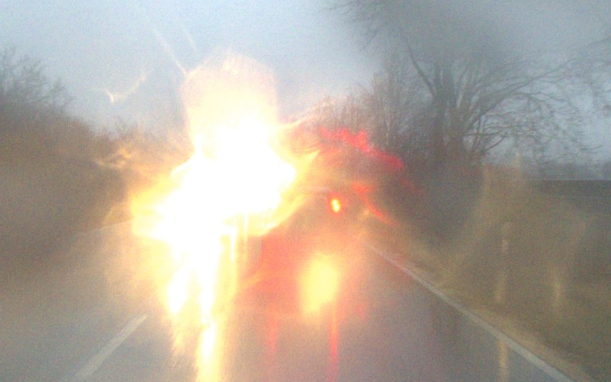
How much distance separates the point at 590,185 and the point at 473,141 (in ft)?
28.7

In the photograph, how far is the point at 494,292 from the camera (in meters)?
13.8

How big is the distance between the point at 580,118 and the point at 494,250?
14407 millimetres

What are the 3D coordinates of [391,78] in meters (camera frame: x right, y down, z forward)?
(5.00, -6.22, 59.80)

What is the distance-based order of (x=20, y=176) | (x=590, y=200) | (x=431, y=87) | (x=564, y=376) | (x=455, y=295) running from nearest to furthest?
(x=564, y=376), (x=455, y=295), (x=590, y=200), (x=431, y=87), (x=20, y=176)

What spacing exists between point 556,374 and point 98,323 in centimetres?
493

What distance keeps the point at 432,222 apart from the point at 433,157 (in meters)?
5.91

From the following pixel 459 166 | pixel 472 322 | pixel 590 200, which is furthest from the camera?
pixel 459 166

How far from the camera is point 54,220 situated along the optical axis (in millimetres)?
37955

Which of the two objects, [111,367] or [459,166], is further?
[459,166]

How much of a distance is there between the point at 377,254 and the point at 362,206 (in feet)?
2.82

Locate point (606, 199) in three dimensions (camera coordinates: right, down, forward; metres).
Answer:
(6.21, 0.17, 21.31)

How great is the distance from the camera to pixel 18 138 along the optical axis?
4079 centimetres

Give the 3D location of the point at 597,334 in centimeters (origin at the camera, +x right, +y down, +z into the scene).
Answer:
(299, 140, 1059)

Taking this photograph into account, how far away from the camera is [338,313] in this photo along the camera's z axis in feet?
60.4

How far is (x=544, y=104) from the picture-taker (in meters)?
28.0

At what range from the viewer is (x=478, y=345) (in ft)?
45.4

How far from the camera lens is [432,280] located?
16.9 m

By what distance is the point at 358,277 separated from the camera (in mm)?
18431

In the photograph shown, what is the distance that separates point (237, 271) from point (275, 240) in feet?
2.82

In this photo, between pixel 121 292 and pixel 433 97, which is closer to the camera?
pixel 121 292

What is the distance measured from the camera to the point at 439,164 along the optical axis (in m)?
36.7

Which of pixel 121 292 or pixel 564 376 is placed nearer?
pixel 564 376
